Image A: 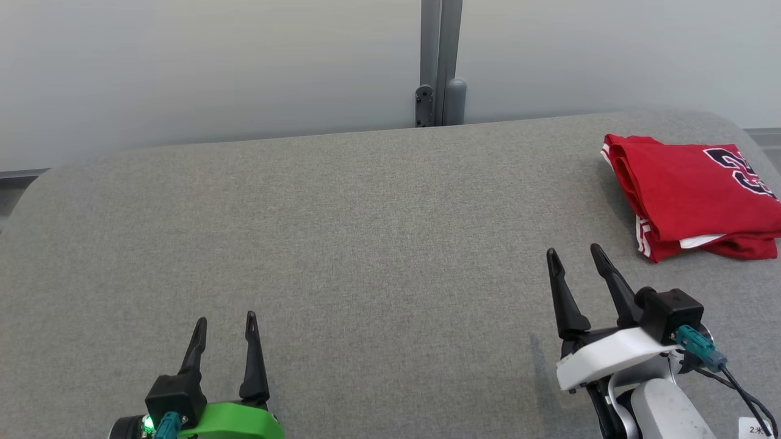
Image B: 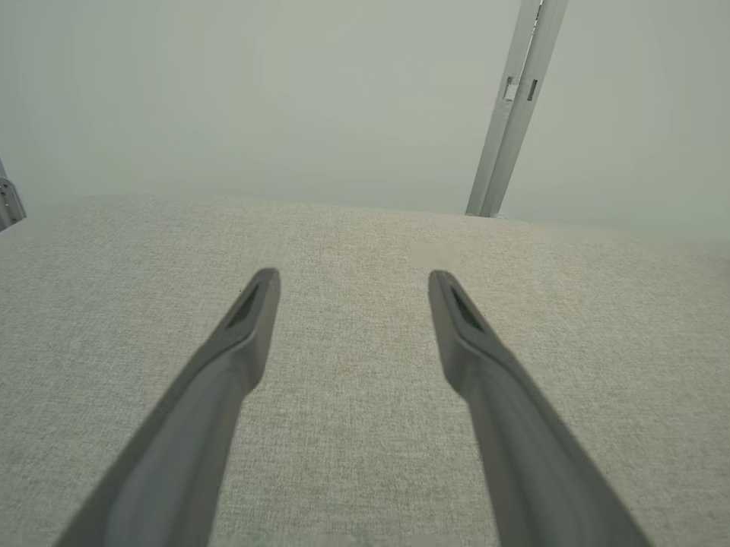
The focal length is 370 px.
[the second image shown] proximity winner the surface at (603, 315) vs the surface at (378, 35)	surface at (603, 315)
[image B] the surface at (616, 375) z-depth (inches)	10.1
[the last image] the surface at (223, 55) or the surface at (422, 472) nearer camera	surface at (422, 472)
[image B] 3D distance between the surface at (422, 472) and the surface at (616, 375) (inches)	6.2
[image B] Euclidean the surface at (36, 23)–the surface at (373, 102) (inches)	23.5
